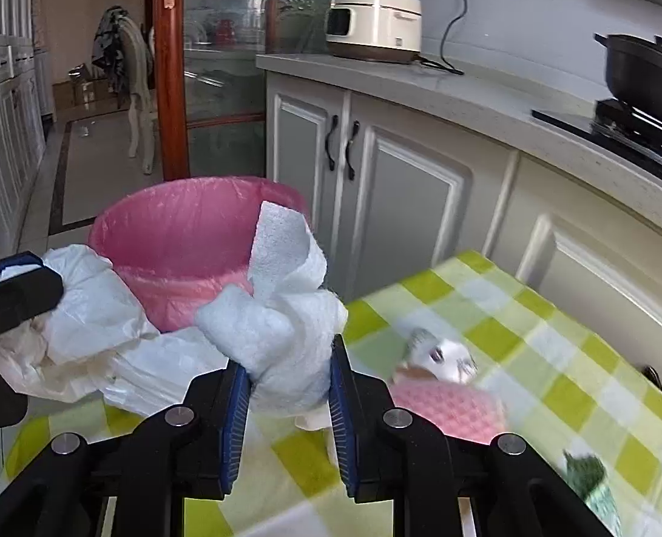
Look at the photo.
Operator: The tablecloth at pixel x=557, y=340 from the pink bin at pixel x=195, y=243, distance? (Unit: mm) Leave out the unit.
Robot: 498
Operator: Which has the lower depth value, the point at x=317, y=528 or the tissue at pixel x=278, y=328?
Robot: tissue at pixel x=278, y=328
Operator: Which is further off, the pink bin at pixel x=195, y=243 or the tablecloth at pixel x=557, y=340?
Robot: pink bin
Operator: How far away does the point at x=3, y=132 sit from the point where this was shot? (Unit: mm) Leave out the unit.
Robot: 1245
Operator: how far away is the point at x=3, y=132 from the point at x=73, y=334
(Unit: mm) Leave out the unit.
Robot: 2018
